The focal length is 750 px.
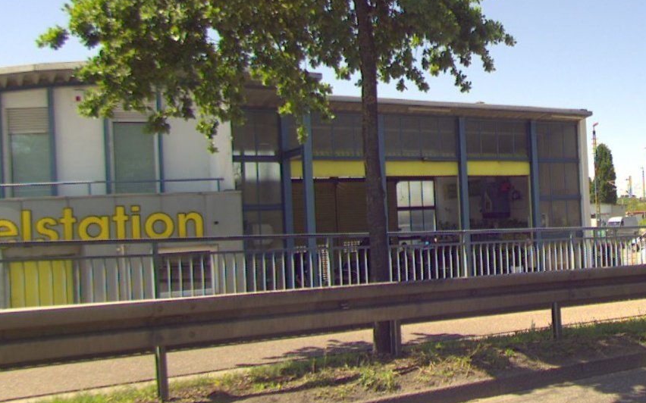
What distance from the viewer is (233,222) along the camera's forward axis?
18.8m

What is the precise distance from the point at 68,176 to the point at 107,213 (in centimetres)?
191

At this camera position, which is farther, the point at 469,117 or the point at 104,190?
the point at 469,117

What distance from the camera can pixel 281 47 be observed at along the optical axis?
836 centimetres

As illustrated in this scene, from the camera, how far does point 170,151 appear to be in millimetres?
19691

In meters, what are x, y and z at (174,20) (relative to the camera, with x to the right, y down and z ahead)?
(-1.42, -1.73, 7.96)

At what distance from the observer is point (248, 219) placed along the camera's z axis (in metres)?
22.1

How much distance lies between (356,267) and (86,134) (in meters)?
11.2

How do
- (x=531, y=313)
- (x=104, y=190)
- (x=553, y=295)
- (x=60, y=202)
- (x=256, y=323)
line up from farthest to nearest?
(x=104, y=190)
(x=60, y=202)
(x=531, y=313)
(x=553, y=295)
(x=256, y=323)

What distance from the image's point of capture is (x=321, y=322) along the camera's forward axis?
19.3ft

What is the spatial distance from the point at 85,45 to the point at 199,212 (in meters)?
11.8

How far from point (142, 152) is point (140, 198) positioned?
1857 mm

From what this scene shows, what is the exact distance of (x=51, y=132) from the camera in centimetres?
1920

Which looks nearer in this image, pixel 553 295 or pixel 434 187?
pixel 553 295

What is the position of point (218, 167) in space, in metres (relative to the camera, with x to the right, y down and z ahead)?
(-2.42, -0.79, 19.18)

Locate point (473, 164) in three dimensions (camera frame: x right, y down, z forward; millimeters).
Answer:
(5119, -1226, 25135)

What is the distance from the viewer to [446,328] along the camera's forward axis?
9.31 metres

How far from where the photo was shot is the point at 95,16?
7256mm

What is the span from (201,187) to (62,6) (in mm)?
13242

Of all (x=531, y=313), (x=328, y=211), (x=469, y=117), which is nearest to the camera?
(x=531, y=313)

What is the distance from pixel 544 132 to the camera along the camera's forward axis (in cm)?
2647

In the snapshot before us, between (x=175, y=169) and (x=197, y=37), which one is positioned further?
(x=175, y=169)

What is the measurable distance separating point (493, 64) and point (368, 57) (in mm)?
1742
